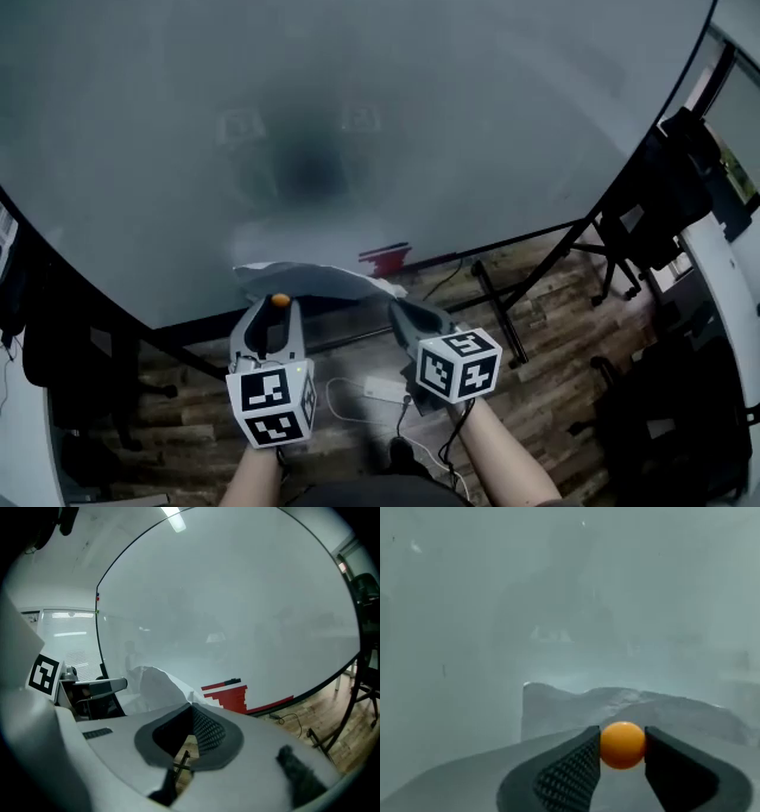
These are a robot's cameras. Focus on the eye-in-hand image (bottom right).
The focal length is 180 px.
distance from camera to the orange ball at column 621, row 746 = 10 cm
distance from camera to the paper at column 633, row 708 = 19 cm
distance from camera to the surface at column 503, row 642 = 17 cm
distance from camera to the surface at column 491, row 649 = 17 cm
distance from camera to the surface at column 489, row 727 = 17 cm
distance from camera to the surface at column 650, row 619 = 19 cm
